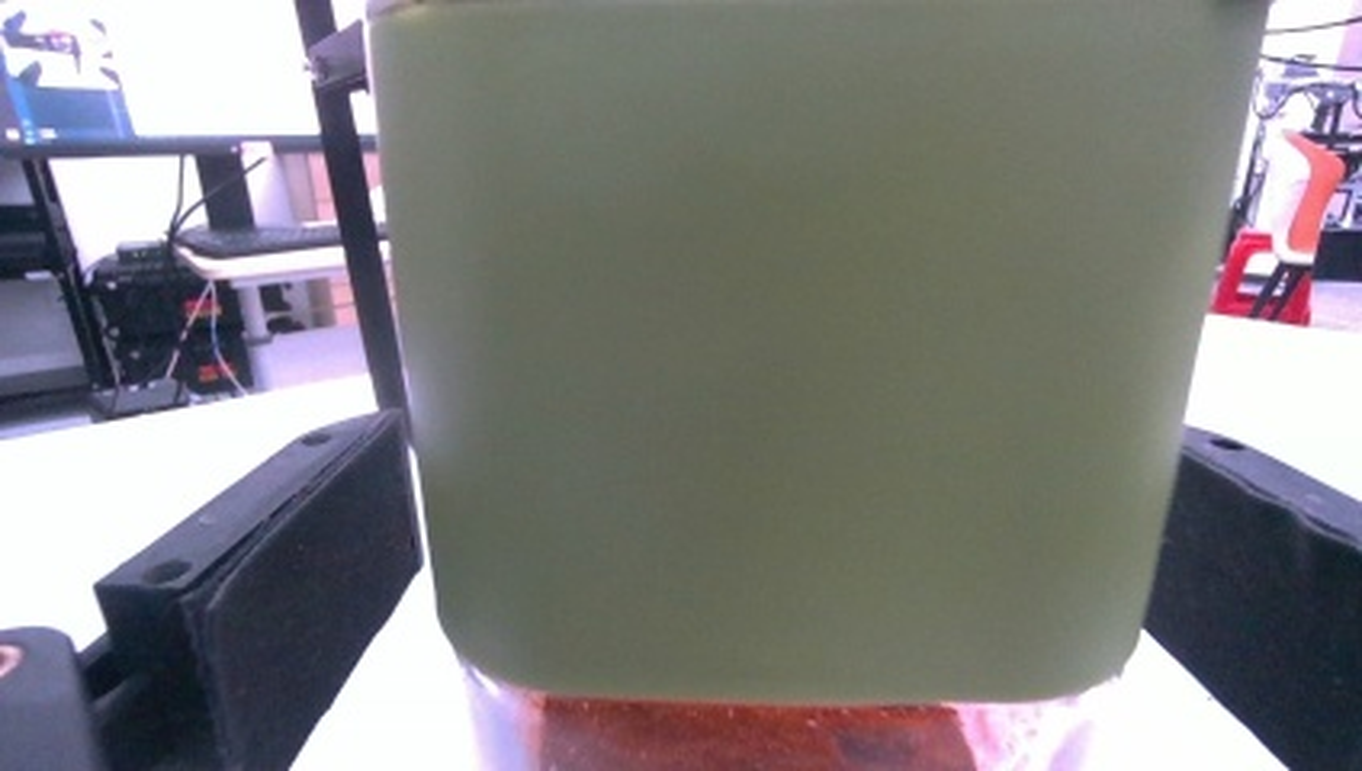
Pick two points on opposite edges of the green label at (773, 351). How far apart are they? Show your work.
Physical size ≈ 4.7 cm
Opposite edges: (403, 351), (1196, 351)
Size in pixels = 1196 - 403 = 793 px
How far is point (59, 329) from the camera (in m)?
2.31
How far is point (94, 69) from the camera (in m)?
1.10
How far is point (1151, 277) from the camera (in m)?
0.04
